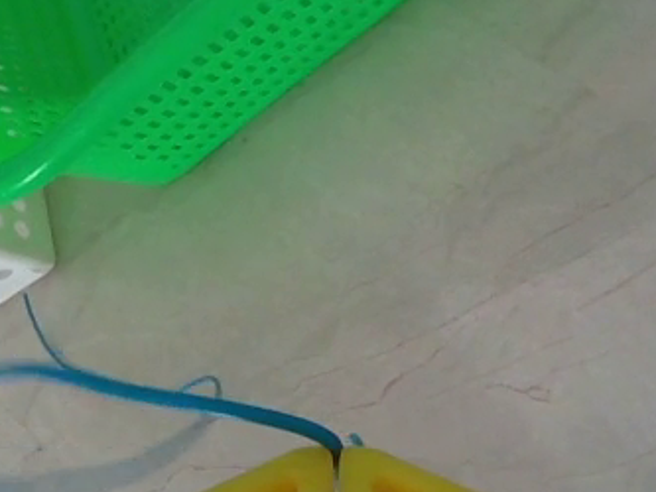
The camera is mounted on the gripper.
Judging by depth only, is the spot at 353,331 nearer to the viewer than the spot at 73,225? yes
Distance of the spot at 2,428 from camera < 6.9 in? no
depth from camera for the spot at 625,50 10.4 in
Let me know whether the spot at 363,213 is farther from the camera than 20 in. no
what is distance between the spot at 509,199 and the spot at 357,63 3.6 in
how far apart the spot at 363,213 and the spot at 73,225 6.2 in
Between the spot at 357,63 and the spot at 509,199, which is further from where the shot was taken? the spot at 357,63
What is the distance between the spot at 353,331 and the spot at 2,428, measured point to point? 7.4 in
